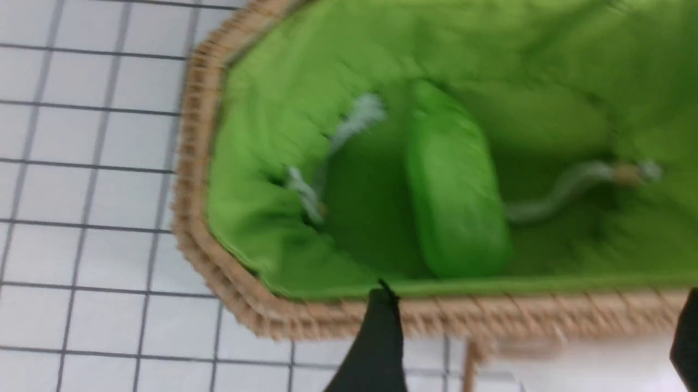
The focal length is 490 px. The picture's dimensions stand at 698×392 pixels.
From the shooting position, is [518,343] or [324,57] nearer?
[324,57]

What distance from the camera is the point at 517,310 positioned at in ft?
0.691

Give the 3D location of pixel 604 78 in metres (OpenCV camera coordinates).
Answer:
(0.151, -0.074, 0.295)

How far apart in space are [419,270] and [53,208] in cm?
25.0

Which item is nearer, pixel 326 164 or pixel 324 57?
pixel 324 57

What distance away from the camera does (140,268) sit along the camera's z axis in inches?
13.01

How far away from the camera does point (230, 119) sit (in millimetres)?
252

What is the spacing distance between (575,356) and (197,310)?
0.815 feet

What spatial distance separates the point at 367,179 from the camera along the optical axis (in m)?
0.332

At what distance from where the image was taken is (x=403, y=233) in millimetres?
324

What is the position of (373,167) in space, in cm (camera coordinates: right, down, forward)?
(1.5, -2.4, 33.4)

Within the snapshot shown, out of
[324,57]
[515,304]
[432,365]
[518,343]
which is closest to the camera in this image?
[432,365]

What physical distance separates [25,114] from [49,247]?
98 millimetres

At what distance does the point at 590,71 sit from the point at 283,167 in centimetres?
19.2

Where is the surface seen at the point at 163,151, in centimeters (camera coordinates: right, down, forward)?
(-13.1, -3.5, 34.3)

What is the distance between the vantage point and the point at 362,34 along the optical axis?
0.279 m

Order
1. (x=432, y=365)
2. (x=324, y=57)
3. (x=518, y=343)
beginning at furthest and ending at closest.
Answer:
(x=518, y=343) → (x=324, y=57) → (x=432, y=365)

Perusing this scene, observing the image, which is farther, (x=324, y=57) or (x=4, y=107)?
(x=4, y=107)

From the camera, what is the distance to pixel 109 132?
1.133 ft

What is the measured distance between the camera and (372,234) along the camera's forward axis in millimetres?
325

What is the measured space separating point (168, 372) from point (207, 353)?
27mm

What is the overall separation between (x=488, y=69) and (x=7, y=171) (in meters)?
0.331

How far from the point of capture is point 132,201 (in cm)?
33.7
